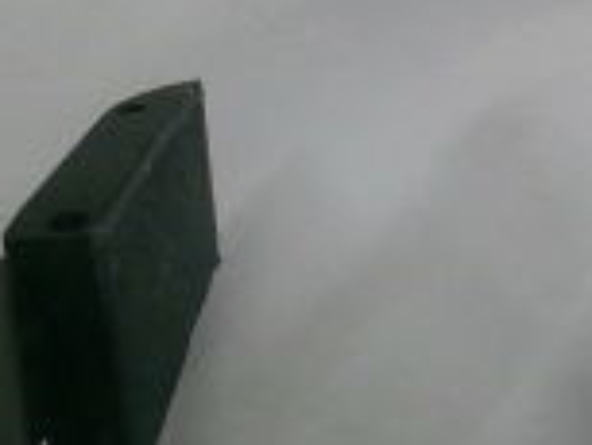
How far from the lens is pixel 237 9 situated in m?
0.139

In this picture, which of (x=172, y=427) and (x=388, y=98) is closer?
(x=172, y=427)

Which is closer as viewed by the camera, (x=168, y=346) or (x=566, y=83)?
(x=168, y=346)

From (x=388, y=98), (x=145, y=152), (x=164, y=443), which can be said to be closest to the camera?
(x=145, y=152)

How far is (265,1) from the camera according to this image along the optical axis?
0.460ft

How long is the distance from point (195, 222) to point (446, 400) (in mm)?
43

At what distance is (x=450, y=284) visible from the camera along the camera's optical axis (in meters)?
0.122

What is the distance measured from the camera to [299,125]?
0.131 metres

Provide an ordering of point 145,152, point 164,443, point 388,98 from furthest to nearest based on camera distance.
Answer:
point 388,98
point 164,443
point 145,152

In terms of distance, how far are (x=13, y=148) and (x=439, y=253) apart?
6.4cm

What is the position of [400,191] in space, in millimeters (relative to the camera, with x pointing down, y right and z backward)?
(-5, 16, -127)

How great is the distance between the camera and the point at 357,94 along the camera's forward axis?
0.439 ft

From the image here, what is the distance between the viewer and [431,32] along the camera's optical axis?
0.139m

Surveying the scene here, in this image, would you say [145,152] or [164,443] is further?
[164,443]

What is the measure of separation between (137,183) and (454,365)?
5.7 centimetres

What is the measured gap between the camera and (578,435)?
0.114m

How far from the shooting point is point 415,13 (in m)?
0.141

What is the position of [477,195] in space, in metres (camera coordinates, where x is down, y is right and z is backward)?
(-0.004, 0.028, -0.128)

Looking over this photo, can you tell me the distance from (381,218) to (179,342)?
44 millimetres

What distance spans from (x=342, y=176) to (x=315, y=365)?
1.16 inches

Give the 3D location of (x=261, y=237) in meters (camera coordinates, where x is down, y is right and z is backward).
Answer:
(0.002, -0.005, -0.124)

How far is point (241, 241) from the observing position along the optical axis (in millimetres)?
123

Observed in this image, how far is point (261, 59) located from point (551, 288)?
58mm
